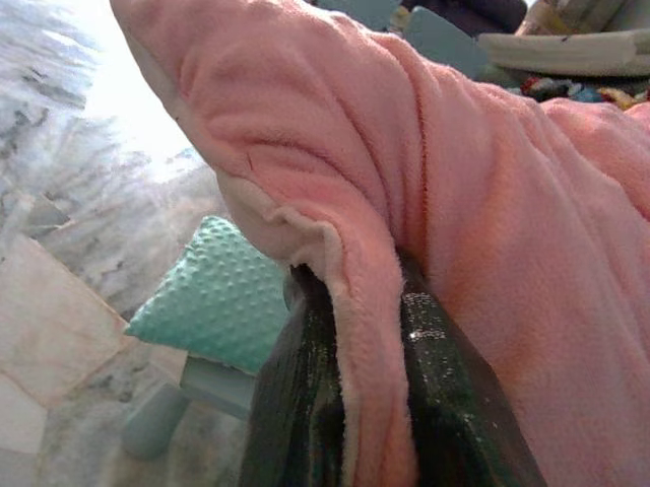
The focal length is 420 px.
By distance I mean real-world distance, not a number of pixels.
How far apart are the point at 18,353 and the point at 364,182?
2.610ft

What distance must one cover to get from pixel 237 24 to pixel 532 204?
86 millimetres

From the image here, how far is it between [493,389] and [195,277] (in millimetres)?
513

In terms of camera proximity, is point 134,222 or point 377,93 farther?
point 134,222

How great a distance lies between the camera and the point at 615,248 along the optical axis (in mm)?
116

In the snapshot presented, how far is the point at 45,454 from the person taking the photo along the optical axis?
0.601 m

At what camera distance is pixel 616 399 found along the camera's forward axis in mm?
88

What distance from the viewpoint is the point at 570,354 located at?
0.284 feet

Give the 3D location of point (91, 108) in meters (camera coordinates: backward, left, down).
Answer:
(-1.093, 0.638, -0.371)

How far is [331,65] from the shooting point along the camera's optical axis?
0.097 m

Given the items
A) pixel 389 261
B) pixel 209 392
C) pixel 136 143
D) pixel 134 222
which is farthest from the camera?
pixel 136 143

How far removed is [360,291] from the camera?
0.061 m

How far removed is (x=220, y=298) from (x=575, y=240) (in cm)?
47.4

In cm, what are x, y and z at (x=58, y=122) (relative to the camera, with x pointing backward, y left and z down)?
(-100.7, 67.1, -30.7)

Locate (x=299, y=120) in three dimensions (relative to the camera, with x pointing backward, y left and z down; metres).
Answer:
(-0.089, 0.007, -0.027)

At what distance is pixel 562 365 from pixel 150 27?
0.133 m

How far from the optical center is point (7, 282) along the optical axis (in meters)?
0.724

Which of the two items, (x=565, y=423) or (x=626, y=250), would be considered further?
(x=626, y=250)

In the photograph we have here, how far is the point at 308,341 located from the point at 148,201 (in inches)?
40.60

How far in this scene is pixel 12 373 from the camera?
644 mm

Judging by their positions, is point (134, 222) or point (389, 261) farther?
point (134, 222)

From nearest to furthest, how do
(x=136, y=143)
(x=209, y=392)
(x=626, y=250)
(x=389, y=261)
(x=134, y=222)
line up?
(x=389, y=261)
(x=626, y=250)
(x=209, y=392)
(x=134, y=222)
(x=136, y=143)

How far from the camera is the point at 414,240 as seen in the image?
0.305ft
